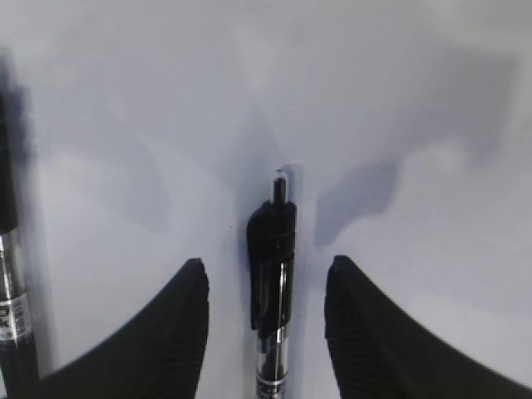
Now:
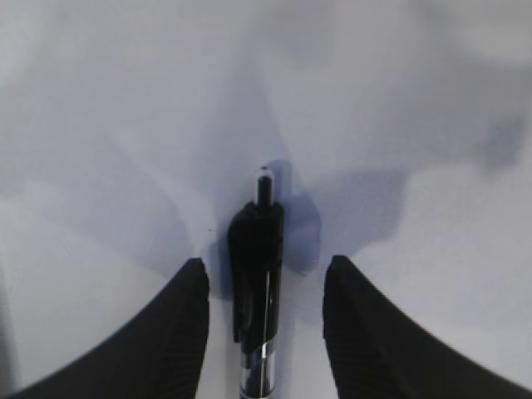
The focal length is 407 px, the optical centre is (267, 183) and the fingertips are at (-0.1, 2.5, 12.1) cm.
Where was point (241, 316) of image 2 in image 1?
[257, 305]
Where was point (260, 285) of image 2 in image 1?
[275, 276]
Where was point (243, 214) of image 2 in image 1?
[260, 212]
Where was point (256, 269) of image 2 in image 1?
[271, 262]
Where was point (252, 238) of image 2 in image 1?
[268, 233]
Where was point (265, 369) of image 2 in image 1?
[280, 354]
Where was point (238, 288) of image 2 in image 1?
[255, 279]
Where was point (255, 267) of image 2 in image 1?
[270, 260]
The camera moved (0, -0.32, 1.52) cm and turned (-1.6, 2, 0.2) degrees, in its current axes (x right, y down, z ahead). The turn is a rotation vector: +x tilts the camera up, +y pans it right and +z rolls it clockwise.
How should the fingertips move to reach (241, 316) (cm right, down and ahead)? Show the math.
Same point in image 1: (257, 305)
Lens distortion: small
With the camera's turn undone = (257, 305) rotated by (1.6, -2, -0.2) degrees = (243, 293)
Shift in y = 293 - 316 = -23 px
Pixels from centre = 293 - 183 = 110 px
Depth = (focal length * move down - pixels from centre * move ahead) / shift = (407 * (-0.32) - 110 * 1.52) / (-23) = (-130.24 - 167.2) / (-23) = -297.44 / (-23) = 12.9 cm
Right of the camera = (x - centre x) * depth / focal length = (241 - 267) * 12.9 / 407 = -0.8 cm
Down from the camera = (y - centre y) * depth / focal length = (316 - 183) * 12.9 / 407 = 4.2 cm
Offset = (right, down, depth) - fingertips = (-0.8, 4.2, 12.9) - (-0.1, 2.5, 12.1) = (-0.7, 1.7, 0.8) cm
Between the fingers? no
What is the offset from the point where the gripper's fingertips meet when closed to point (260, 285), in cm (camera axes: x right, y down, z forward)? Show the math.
Same point in image 1: (275, 276)
Lens distortion: small
With the camera's turn undone = (275, 276) rotated by (1.6, -2, -0.2) degrees = (261, 264)
Shift in y = 264 - 285 = -21 px
Pixels from centre = 264 - 183 = 81 px
Depth = (focal length * move down - pixels from centre * move ahead) / shift = (407 * (-0.32) - 81 * 1.52) / (-21) = (-130.24 - 123.12) / (-21) = -253.36 / (-21) = 12.1 cm
Right of the camera = (x - centre x) * depth / focal length = (260 - 267) * 12.1 / 407 = -0.2 cm
Down from the camera = (y - centre y) * depth / focal length = (285 - 183) * 12.1 / 407 = 3.0 cm
Offset = (right, down, depth) - fingertips = (-0.2, 3.0, 12.1) - (-0.1, 2.5, 12.1) = (-0.1, 0.5, 0.0) cm
Between the fingers? yes
